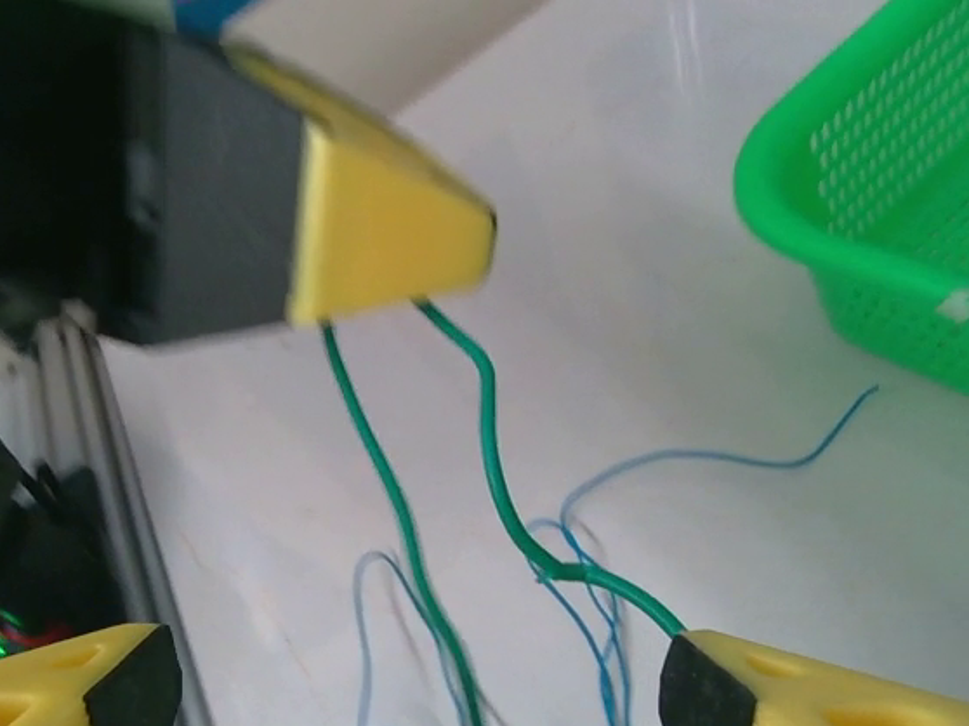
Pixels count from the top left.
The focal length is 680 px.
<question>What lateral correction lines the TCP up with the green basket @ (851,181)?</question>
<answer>0.201 m to the right, approximately.</answer>
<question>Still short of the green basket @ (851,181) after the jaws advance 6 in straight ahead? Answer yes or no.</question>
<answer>Yes</answer>
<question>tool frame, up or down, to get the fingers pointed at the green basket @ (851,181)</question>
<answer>Move up.</answer>
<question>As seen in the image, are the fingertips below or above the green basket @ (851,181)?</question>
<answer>In the image, the fingertips are below the green basket @ (851,181).</answer>
